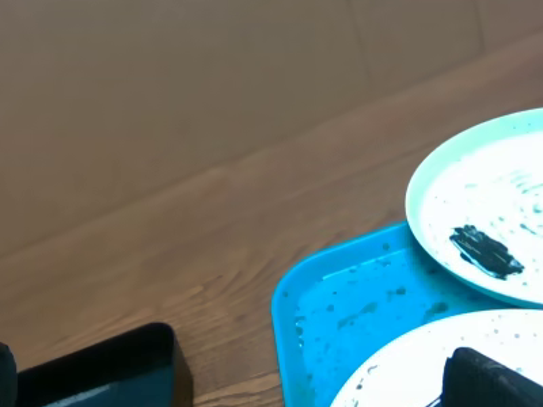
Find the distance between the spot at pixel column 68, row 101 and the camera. Its depth is about 56.4 centimetres.
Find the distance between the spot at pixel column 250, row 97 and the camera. Its depth is about 59.1 centimetres.
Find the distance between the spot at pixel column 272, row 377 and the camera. Its depth is about 29.3 centimetres.
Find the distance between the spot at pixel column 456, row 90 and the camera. Its depth is about 54.2 centimetres.
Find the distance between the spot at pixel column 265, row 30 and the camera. Its depth is about 55.4 centimetres.
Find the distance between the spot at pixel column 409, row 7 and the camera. Its depth is about 56.3 centimetres.
